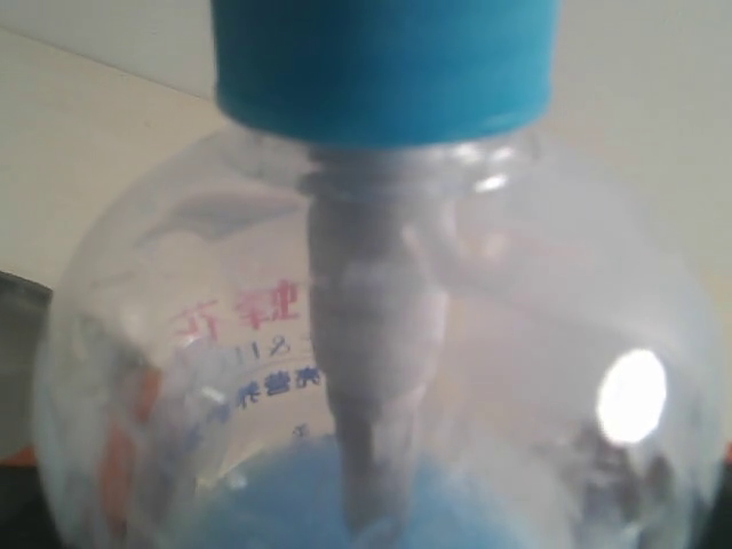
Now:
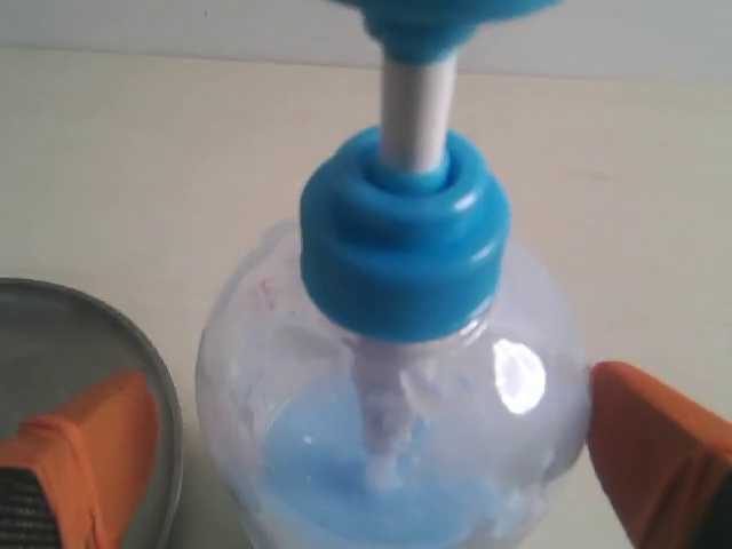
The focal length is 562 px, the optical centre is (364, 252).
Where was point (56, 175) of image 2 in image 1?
[63, 180]
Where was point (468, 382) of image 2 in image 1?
moved
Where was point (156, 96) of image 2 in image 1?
[192, 138]
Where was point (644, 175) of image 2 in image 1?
[679, 353]
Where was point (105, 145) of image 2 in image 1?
[127, 167]
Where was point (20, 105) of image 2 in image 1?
[39, 102]
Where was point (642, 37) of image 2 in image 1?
[671, 224]
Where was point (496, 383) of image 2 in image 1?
moved
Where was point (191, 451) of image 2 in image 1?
on the gripper
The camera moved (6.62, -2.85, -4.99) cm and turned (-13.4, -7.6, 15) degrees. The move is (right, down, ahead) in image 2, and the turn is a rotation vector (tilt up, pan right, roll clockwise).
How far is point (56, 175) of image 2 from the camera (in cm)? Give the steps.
In image 1: (63, 180)
Lens distortion: small
Without the rotation = (63, 180) rotated by (13.4, 7.6, -15) degrees = (118, 122)
Parallax in x = 118 - 56 = 62 px
Pixels from centre = 118 - 364 = -246 px
Depth = (focal length * move right - pixels from centre * move ahead) / parallax = (562 * 6.62 - (-246) * (-4.99)) / 62 = (3720.44 - 1227.54) / 62 = 2492.9 / 62 = 40.2 cm
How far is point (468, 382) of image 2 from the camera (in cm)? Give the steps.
In image 1: it moved, so can't triangulate
Estimated depth ≈ 10.0 cm
